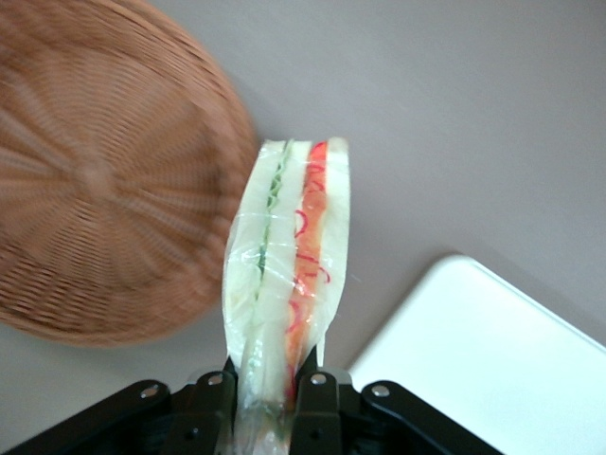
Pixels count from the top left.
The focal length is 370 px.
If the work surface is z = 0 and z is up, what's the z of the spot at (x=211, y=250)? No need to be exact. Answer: 1 inch.
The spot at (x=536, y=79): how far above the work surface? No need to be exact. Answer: 0 inches.
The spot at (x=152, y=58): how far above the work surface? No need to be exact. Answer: 1 inch.
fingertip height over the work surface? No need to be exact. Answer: 8 inches.
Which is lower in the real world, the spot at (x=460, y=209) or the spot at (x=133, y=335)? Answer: The spot at (x=460, y=209).
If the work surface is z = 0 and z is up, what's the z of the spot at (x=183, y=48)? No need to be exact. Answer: 2 inches.
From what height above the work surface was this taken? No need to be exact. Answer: 14 inches.
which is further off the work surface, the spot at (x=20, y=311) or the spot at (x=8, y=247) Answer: The spot at (x=20, y=311).
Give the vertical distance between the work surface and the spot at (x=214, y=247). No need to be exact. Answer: 1 inch.
